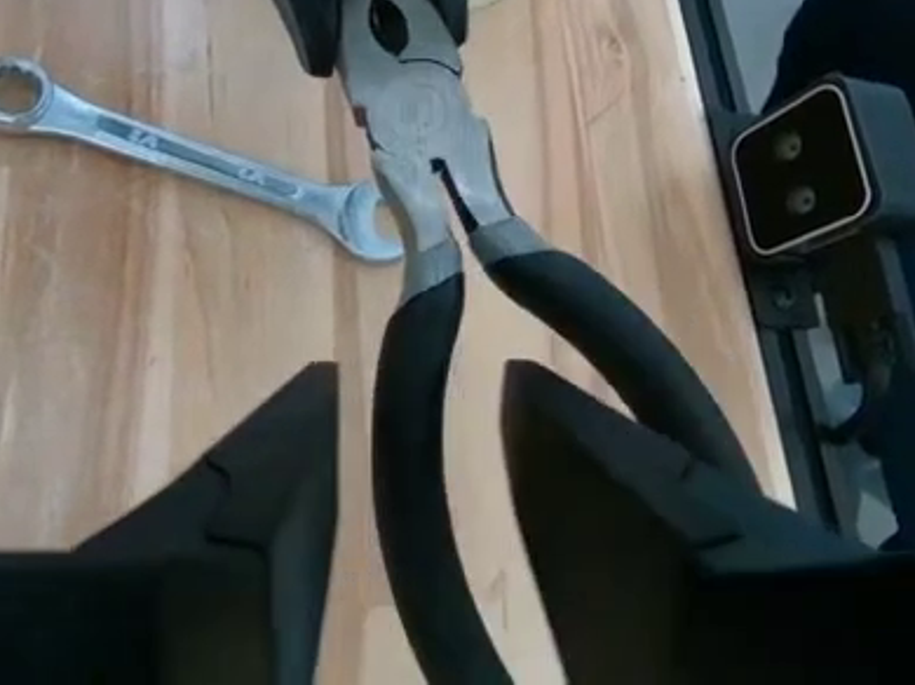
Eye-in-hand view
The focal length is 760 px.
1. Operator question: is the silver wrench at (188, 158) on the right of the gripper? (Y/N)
N.
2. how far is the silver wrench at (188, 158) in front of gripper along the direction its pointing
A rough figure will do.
It's 12 centimetres.
